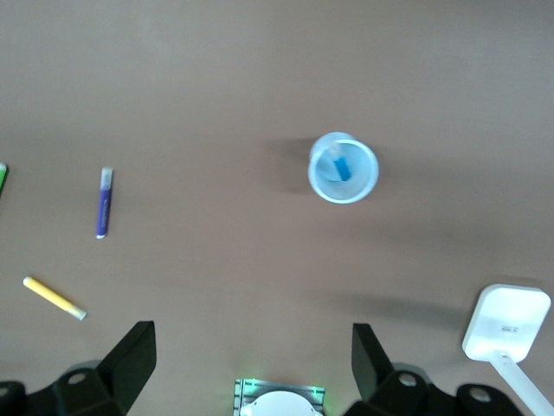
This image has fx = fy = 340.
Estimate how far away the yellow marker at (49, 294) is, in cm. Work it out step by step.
Actual size ~ 13.4 cm
Edge pixels: (24, 279), (84, 316)
Size in pixels = sqrt((84 - 24)**2 + (316 - 279)**2) = 70 px
Distance = focal length * actual size / size in pixels = 340 * 13.4 / 70 = 65.1 cm
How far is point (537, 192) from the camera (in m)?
0.55
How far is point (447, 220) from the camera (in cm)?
57.2
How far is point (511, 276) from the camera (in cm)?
60.2
